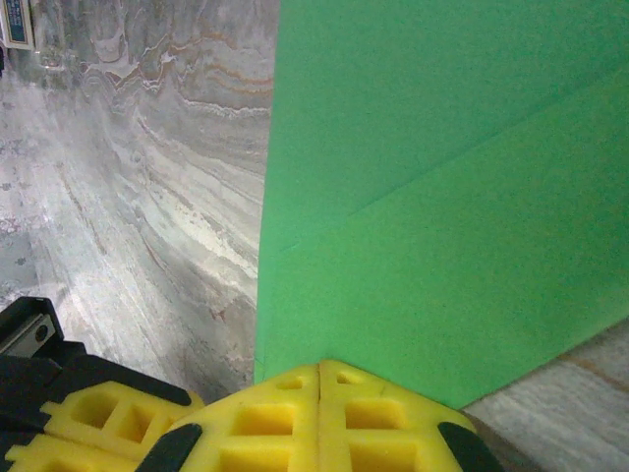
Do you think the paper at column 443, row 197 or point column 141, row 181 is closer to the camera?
paper at column 443, row 197
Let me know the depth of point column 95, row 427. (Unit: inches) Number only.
4.4
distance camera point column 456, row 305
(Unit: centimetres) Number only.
6.5
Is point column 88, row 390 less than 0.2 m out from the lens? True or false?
true
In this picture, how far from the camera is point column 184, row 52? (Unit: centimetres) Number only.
12.2
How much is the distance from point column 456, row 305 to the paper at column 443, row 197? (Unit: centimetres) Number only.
1.8
